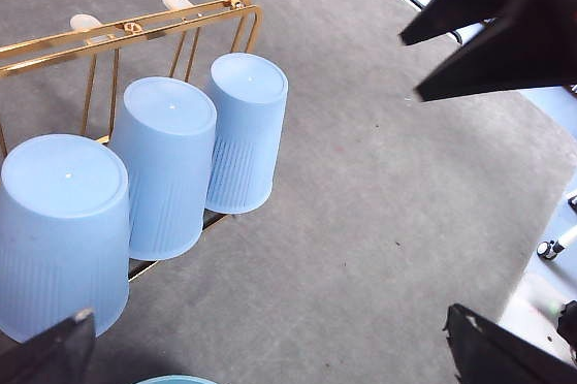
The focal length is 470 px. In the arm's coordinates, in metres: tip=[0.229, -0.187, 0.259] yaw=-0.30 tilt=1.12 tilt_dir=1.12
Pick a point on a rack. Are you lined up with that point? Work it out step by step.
Rack: at (90, 38)
Spot straight below the gripper: below the image
Error right in the image ≈ -0.092 m
Error up in the image ≈ 0.186 m
Image right, in the arm's axes = (cos(yaw), sin(yaw)) = (cos(-0.30), sin(-0.30)) = (0.955, -0.296)
Image up, in the arm's axes = (-sin(yaw), cos(yaw)) = (0.296, 0.955)
Move = error right * image right + error up * image up = -0.092 * (0.955, -0.296) + 0.186 * (0.296, 0.955) = (-0.033, 0.205) m
Target = tip + move = (0.229, -0.187) + (-0.033, 0.205) = (0.196, 0.018) m
Length of the move = sqrt((-0.033)^2 + 0.205^2) = 0.208 m
Lined up (within 0.02 m)? 0.208 >= 0.02, so no
